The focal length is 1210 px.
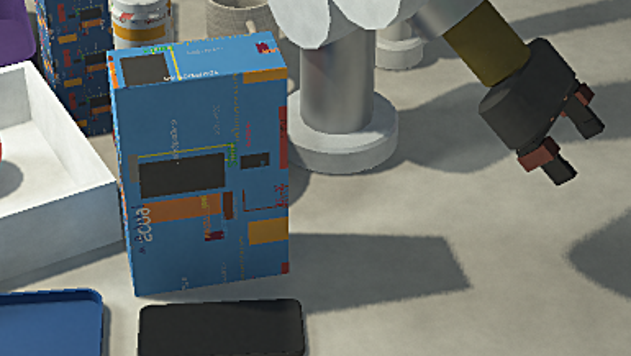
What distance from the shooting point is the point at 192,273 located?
115.8 cm

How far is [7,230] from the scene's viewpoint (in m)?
1.147

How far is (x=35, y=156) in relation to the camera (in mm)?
1335

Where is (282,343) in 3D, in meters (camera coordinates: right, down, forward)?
(-0.030, 0.149, 1.101)

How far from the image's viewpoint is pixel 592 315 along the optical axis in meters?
1.147

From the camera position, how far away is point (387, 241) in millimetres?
1228

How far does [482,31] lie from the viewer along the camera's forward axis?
3.366ft

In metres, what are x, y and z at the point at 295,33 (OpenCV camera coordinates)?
(-0.020, -0.149, 1.245)

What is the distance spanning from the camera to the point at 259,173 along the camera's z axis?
3.631 ft

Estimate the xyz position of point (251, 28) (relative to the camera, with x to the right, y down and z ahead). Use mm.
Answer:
(-74, -172, 1388)

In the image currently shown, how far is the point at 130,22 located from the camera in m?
1.389

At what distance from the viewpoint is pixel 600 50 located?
1.530m
